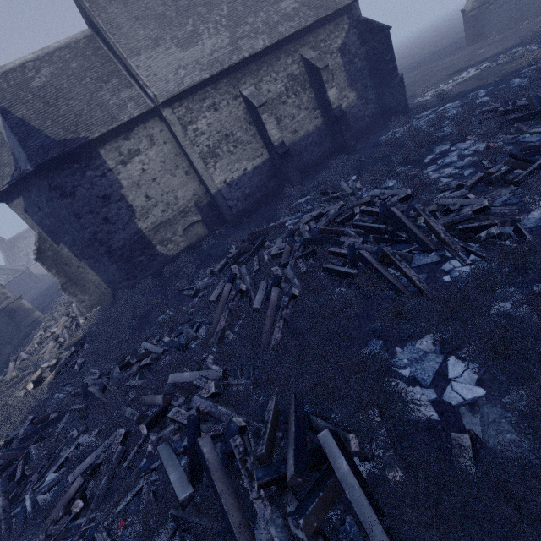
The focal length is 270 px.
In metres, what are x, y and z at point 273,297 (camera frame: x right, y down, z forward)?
(0.08, 0.70, 6.88)

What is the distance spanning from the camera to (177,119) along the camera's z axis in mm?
13211

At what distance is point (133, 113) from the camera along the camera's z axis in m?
12.5

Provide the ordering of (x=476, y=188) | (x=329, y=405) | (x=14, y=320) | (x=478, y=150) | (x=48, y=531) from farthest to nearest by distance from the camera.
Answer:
(x=14, y=320) > (x=478, y=150) > (x=476, y=188) > (x=48, y=531) > (x=329, y=405)

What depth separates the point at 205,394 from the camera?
5344mm

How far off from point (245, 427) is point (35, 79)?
59.0 ft

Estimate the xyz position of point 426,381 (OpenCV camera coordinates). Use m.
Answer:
(2.35, 1.67, 4.07)

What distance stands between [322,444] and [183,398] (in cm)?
296

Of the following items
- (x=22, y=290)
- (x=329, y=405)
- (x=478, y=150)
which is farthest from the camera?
(x=22, y=290)

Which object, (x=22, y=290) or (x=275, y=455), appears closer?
(x=275, y=455)

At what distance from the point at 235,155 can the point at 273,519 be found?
15.0 m

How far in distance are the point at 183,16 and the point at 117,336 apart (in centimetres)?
1583

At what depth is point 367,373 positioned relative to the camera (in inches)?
169

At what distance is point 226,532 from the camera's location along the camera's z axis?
3613mm

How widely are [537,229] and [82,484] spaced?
33.2ft

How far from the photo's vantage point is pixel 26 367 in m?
12.2

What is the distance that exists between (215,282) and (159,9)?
14401mm

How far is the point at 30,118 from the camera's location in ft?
40.1

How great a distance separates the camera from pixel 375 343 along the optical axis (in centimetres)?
502

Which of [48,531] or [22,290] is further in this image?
[22,290]

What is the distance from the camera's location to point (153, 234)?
14609mm

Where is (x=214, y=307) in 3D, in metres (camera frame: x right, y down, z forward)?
(-1.77, 1.16, 8.52)

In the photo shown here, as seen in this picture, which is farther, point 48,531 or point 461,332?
point 48,531
